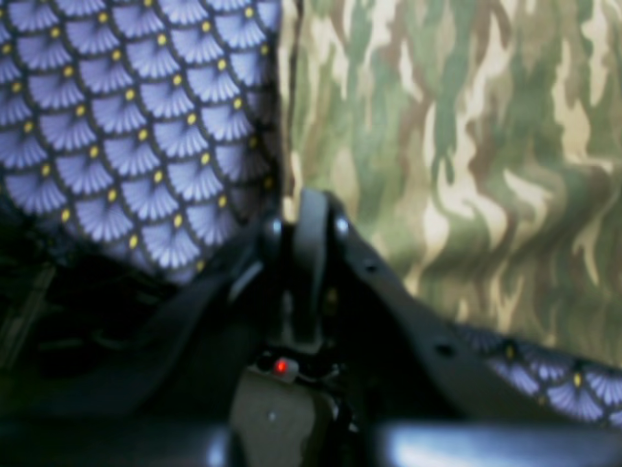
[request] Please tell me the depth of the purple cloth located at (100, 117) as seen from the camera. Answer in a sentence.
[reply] The range from the camera to the purple cloth located at (100, 117) is 200 millimeters.
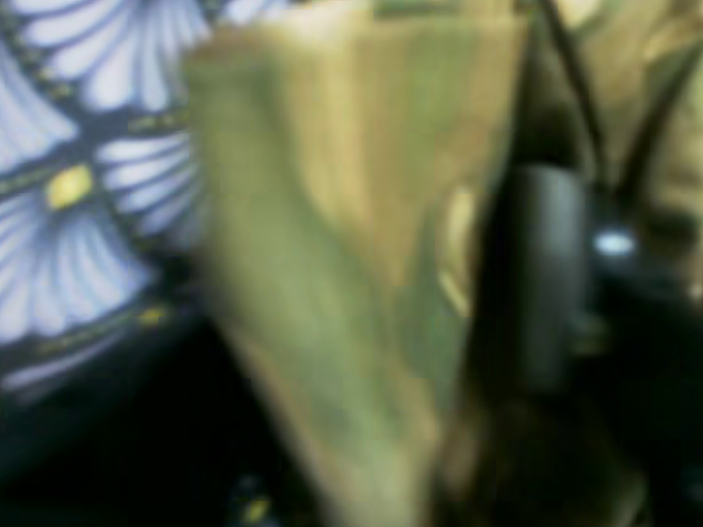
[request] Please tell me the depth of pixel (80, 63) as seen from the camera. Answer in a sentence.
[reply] The range from the camera to pixel (80, 63) is 90 millimeters.
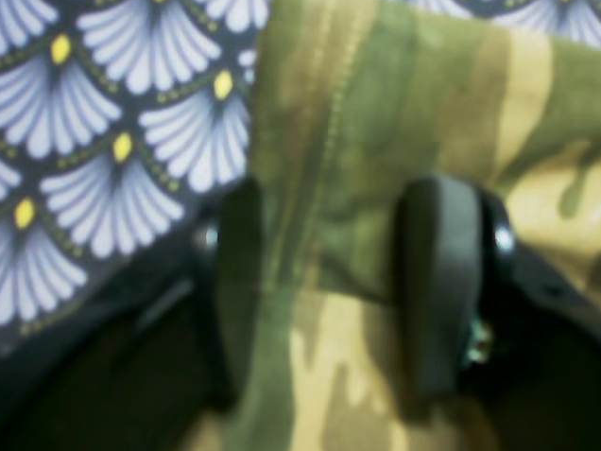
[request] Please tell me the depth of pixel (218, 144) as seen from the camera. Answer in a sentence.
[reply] The range from the camera to pixel (218, 144) is 134 millimeters.
